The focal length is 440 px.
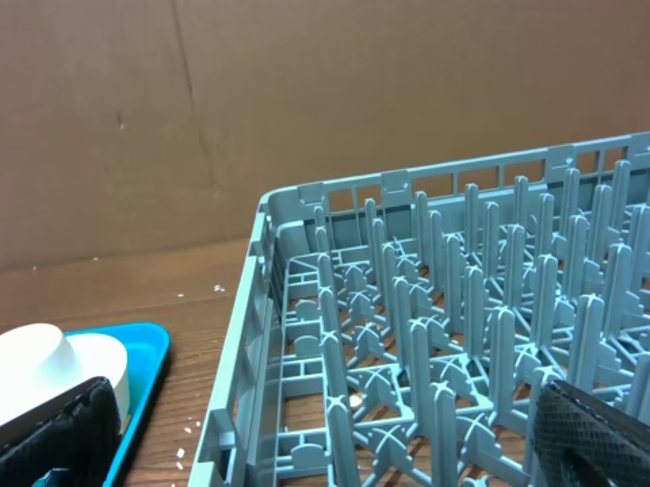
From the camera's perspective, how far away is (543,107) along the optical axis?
1.882 feet

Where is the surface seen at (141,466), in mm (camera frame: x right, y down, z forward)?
(-130, 158, 310)

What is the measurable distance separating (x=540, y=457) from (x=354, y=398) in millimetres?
244

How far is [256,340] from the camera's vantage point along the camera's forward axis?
293 millimetres

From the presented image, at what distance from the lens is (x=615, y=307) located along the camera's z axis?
0.33 meters

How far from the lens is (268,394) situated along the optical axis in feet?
0.99

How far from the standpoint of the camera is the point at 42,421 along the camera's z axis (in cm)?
7.2

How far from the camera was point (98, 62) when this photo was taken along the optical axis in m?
0.54

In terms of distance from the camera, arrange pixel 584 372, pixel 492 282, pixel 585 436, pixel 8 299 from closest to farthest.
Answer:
pixel 585 436
pixel 584 372
pixel 492 282
pixel 8 299

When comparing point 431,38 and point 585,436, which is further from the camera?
point 431,38

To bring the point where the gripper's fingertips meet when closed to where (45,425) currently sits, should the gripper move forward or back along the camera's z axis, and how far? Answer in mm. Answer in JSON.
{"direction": "back", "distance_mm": 23}

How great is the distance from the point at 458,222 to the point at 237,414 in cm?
36.0

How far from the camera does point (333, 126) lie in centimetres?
58.2

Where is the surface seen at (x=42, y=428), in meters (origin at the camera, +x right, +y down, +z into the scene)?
(-0.046, 0.030, 0.071)

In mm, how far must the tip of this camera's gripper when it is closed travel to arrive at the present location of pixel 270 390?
221

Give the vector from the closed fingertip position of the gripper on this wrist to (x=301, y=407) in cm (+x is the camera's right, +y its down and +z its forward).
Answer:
(-1.8, 9.3, 24.6)

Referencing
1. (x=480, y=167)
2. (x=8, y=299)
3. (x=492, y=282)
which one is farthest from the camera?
(x=8, y=299)

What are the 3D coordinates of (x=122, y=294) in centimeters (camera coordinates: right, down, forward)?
(-25.3, 6.4, 54.9)

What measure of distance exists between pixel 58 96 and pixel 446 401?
0.59 m

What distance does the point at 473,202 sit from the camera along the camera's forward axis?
48.2 cm

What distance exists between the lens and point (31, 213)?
0.64 m

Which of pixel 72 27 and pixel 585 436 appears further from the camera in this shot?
pixel 72 27

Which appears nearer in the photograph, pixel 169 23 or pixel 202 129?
pixel 169 23

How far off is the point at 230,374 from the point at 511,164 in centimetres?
39.8

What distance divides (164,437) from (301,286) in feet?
0.65

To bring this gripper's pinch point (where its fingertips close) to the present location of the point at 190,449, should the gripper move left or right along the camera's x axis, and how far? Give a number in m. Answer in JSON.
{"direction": "left", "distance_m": 0.097}

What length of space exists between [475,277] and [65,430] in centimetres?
27.7
